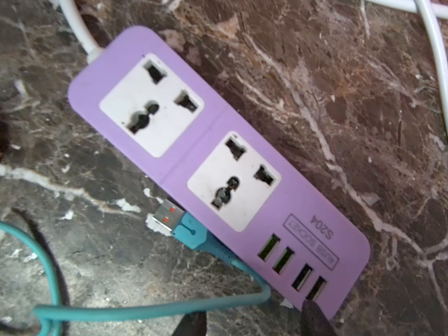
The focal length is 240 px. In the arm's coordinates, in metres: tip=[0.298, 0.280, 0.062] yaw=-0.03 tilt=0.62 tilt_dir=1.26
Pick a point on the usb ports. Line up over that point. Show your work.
Usb ports: pixel (284, 261)
Where the gripper would land: (236, 277)
Error right in the image: about 0.020 m
Error up in the image: about 0.014 m
Image right, in the arm's axes = (cos(yaw), sin(yaw)) = (cos(-0.03), sin(-0.03)) = (1.000, -0.030)
Image up, in the arm's axes = (-sin(yaw), cos(yaw)) = (0.030, 1.000)
Move = error right * image right + error up * image up = 0.020 * (1.000, -0.030) + 0.014 * (0.030, 1.000) = (0.020, 0.013) m
Target = tip + move = (0.298, 0.280) + (0.020, 0.013) = (0.318, 0.293) m
Distance to move = sqrt(0.020^2 + 0.013^2) = 0.024 m
Lined up before the move (within 0.02 m)? 0.024 >= 0.02, so no
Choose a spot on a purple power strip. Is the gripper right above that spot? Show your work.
Purple power strip: pixel (215, 123)
Where the gripper would land: (236, 277)
Error right in the image: about -0.016 m
Error up in the image: about 0.075 m
Image right, in the arm's axes = (cos(yaw), sin(yaw)) = (cos(-0.03), sin(-0.03)) = (1.000, -0.030)
Image up, in the arm's axes = (-sin(yaw), cos(yaw)) = (0.030, 1.000)
Move = error right * image right + error up * image up = -0.016 * (1.000, -0.030) + 0.075 * (0.030, 1.000) = (-0.014, 0.075) m
Target = tip + move = (0.298, 0.280) + (-0.014, 0.075) = (0.284, 0.355) m
Distance to move = sqrt((-0.014)^2 + 0.075^2) = 0.076 m
Lined up (within 0.02 m)? 0.076 >= 0.02, so no
